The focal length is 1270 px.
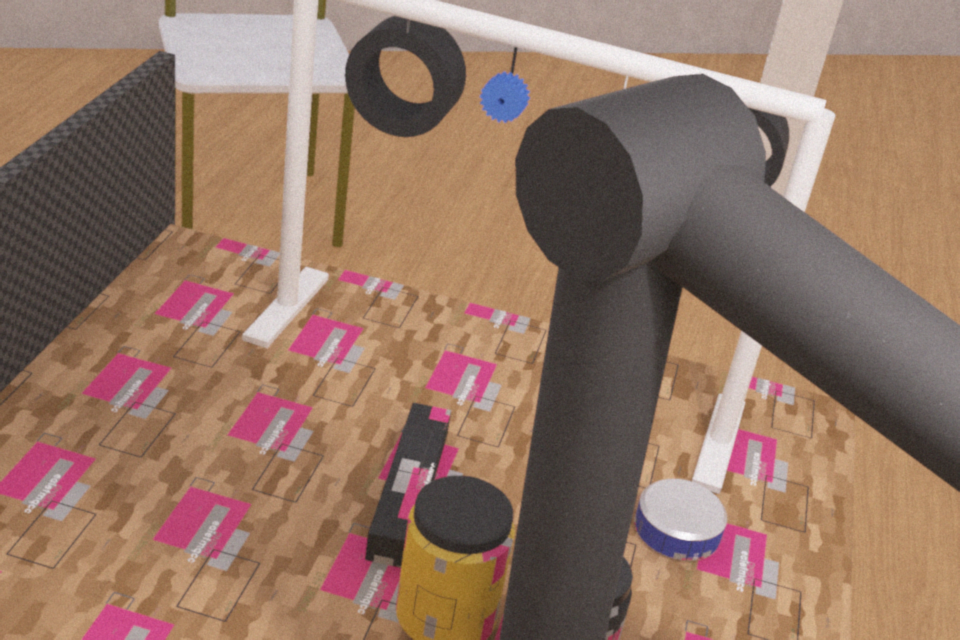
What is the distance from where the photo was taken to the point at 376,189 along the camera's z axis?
11.606ft

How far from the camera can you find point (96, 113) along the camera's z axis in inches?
51.87

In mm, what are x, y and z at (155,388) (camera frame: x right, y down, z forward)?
(-335, 71, 1309)

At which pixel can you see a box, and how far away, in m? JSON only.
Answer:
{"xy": [407, 481], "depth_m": 1.192}

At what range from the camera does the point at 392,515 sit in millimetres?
1152

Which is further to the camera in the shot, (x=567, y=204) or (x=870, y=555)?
(x=870, y=555)

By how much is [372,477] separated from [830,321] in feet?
2.266

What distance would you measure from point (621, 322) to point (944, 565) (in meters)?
2.131

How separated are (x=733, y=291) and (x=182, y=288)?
0.950 m

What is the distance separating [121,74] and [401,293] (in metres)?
2.707

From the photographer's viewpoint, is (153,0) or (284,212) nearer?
(284,212)

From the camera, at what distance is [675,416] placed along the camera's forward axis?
1.392 m

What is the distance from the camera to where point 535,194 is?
66.5cm

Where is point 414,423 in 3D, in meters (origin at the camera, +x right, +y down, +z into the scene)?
(-0.065, 0.103, 1.265)

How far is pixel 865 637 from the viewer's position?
2369 mm

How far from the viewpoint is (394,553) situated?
113.7 centimetres

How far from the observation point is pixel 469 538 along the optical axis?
1.005 metres

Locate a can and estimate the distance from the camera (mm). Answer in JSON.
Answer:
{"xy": [680, 519], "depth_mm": 1200}

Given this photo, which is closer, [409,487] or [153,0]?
[409,487]
